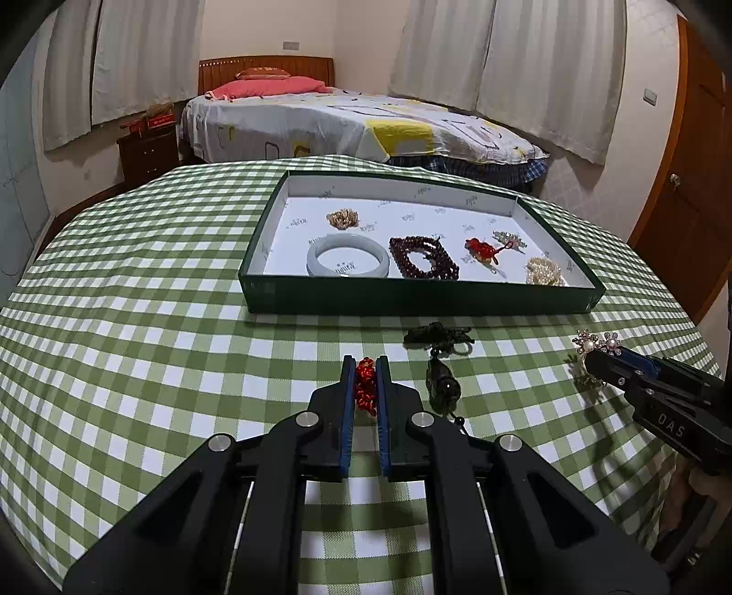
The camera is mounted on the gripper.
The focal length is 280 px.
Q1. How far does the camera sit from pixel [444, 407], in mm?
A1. 147

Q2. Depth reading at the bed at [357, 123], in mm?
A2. 518

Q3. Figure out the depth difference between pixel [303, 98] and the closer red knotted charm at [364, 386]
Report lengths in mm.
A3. 1133

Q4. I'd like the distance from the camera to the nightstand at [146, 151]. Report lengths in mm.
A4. 1287

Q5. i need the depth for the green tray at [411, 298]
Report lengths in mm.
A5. 188

